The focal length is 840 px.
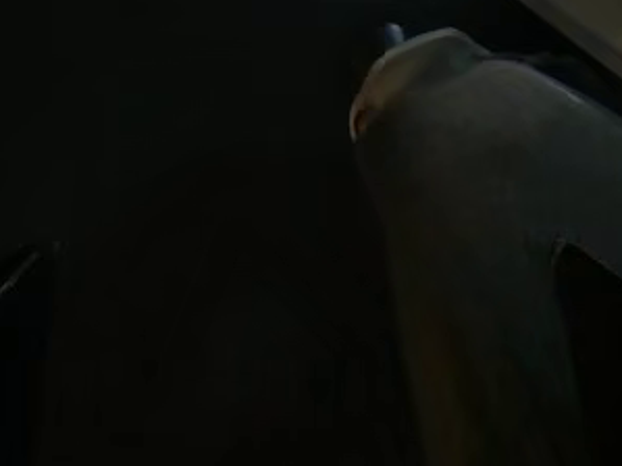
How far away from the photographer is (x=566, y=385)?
0.117 m

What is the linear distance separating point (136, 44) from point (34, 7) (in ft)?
0.239

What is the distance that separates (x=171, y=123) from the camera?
56.9 centimetres

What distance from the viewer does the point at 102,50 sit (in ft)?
1.814

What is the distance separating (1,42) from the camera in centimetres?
54.8

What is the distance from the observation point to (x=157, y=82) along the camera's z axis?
56.0 centimetres

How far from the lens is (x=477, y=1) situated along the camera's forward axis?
0.564 meters

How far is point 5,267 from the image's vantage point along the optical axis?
0.317ft

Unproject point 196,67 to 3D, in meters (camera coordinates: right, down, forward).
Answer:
(-0.078, -0.113, 0.559)

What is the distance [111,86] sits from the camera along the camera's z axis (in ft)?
1.836

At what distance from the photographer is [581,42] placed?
1.913ft

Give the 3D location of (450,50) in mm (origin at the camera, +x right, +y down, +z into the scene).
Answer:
(48, -63, 290)

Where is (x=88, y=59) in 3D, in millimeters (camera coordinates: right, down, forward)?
(-152, -118, 554)
